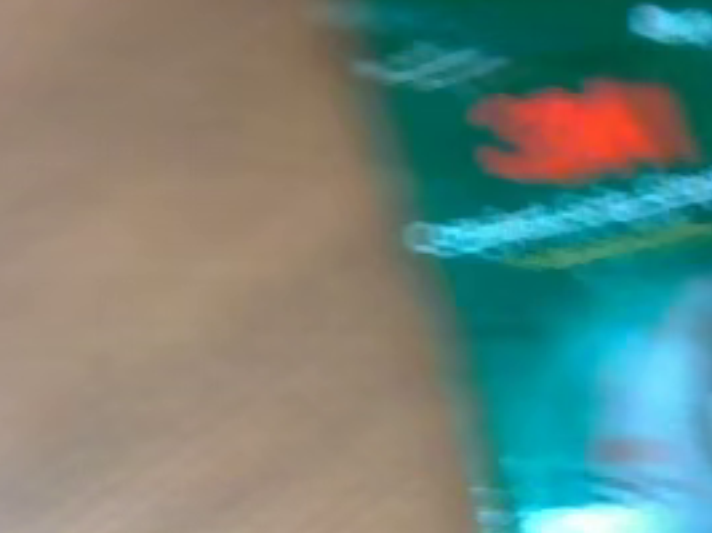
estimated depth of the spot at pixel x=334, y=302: 28 cm
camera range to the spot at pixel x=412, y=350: 27 cm
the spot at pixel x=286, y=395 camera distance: 27 cm
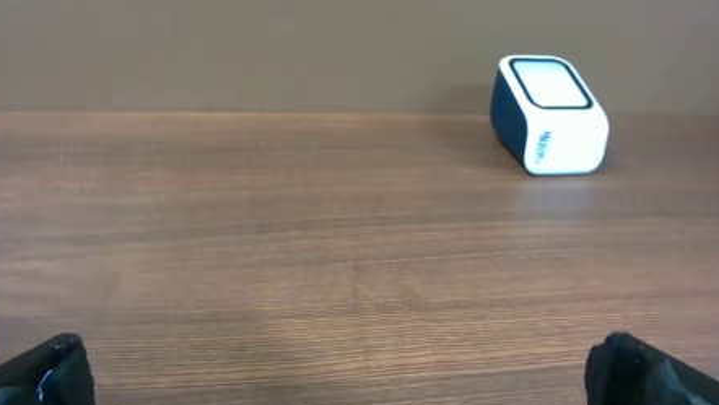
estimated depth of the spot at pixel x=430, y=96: 64 cm
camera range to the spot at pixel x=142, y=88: 58 cm
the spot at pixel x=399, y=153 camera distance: 55 cm
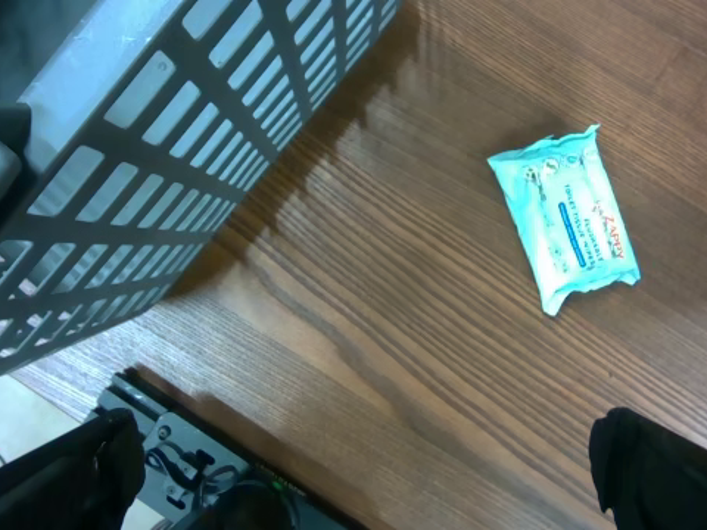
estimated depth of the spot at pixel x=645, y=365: 36 cm
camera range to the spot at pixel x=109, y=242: 20 cm
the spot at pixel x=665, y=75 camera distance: 36 cm
